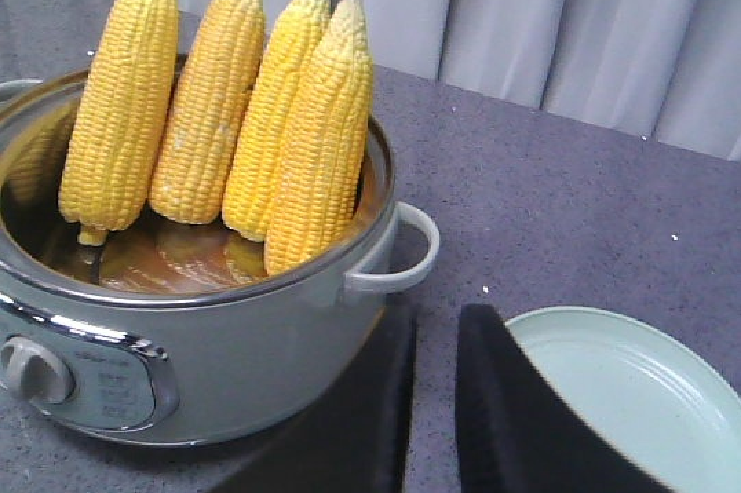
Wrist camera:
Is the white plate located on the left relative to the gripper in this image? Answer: no
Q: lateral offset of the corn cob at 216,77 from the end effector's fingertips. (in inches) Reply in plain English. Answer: From here, 5.5 inches left.
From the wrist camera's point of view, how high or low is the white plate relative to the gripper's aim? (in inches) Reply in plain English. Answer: About 8.7 inches down.
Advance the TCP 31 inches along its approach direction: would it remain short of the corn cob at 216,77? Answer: no
